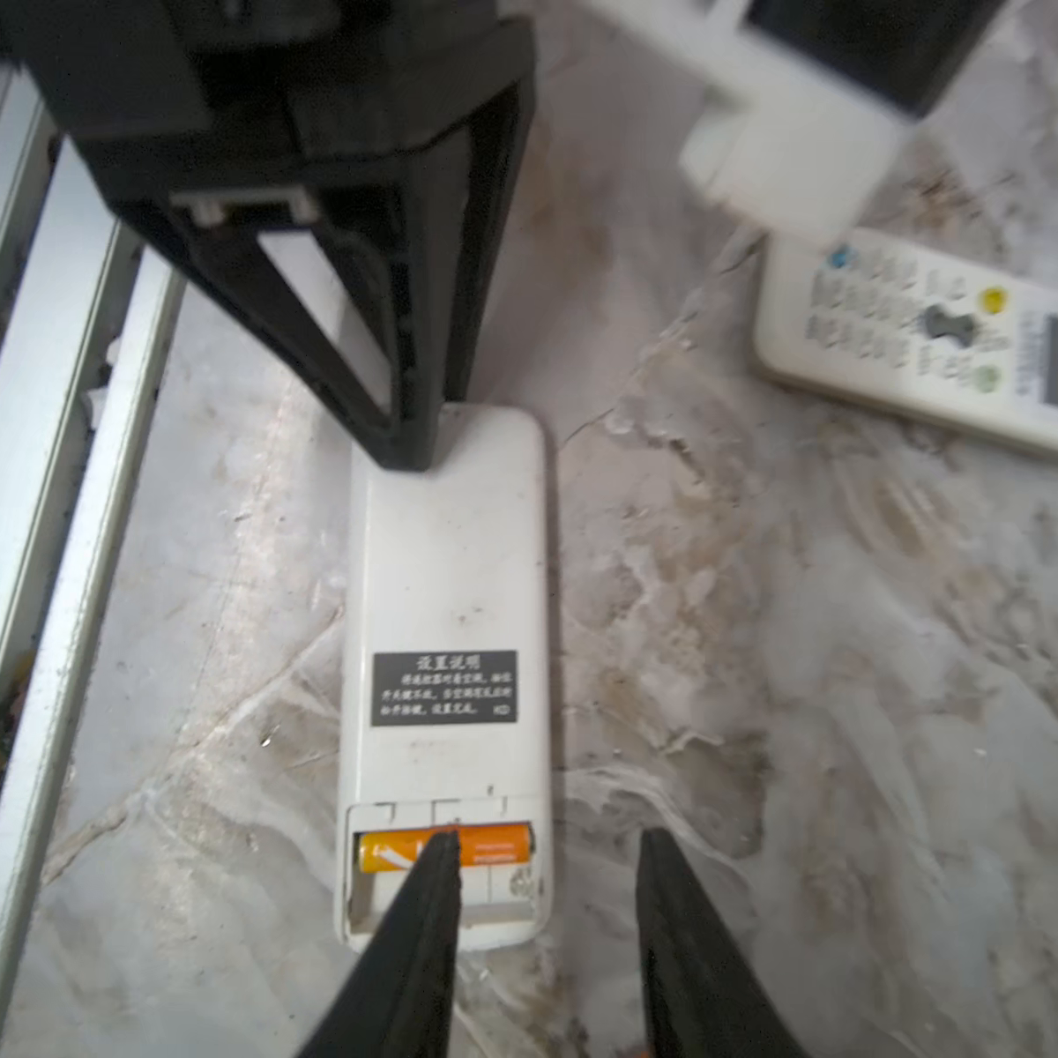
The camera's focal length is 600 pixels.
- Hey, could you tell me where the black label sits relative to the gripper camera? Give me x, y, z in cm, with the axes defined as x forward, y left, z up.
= 15.2, 3.2, -3.9
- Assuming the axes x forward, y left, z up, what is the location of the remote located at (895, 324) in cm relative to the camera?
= 18.2, -10.6, 5.7
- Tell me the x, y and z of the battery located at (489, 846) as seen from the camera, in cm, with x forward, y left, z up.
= 14.9, 1.5, -7.6
